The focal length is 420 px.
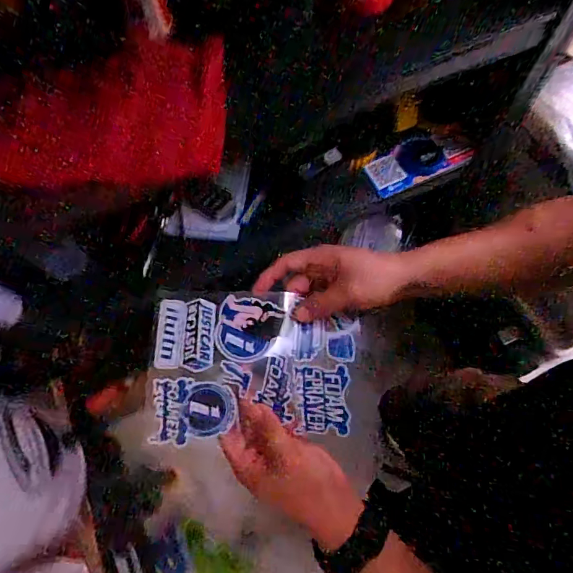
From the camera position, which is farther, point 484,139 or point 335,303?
point 484,139

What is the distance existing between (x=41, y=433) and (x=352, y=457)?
51.6 cm

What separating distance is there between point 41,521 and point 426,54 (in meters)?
0.875

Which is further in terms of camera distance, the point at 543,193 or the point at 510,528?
the point at 543,193

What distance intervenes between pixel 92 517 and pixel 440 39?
871mm

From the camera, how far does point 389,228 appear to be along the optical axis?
2.853ft

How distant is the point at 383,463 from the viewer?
409 mm

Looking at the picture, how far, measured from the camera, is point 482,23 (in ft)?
1.898

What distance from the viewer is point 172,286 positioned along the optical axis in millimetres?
805

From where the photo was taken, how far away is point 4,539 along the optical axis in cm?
57.0

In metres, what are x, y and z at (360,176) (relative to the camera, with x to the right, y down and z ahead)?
(0.139, -0.208, 0.800)

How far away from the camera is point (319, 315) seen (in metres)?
0.430

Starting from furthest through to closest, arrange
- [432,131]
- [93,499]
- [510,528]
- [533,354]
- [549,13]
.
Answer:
[432,131] → [93,499] → [549,13] → [533,354] → [510,528]

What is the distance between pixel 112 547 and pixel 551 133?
3.234 feet

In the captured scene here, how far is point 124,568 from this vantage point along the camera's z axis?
0.630 m

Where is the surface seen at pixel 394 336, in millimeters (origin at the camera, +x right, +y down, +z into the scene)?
(111, 52, 435)

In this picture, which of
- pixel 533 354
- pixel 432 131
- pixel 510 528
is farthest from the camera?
pixel 432 131

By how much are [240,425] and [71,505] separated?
44.1cm

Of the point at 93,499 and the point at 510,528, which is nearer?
the point at 510,528

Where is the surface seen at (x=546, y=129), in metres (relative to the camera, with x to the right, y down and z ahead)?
(0.453, -0.274, 0.742)

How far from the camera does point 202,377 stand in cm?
38.5

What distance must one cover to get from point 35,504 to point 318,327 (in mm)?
516

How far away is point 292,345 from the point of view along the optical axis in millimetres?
417
